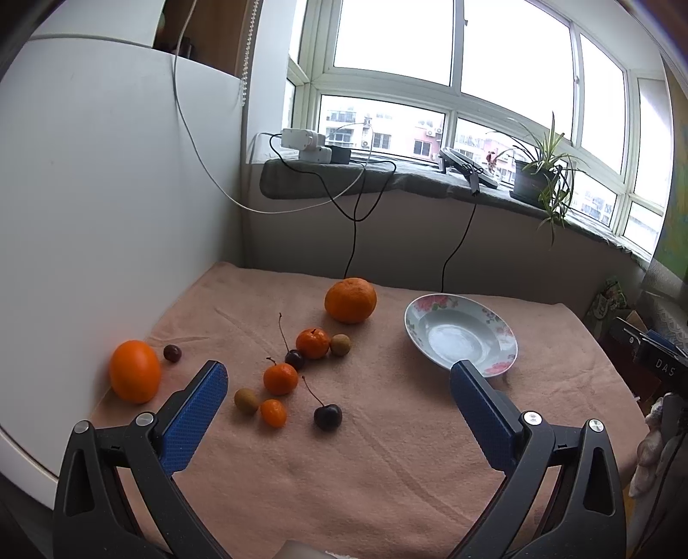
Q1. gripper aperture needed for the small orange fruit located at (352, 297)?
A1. 7.4 centimetres

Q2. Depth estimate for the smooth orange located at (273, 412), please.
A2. 22.3 centimetres

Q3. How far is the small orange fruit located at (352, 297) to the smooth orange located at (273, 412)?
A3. 18.7 centimetres

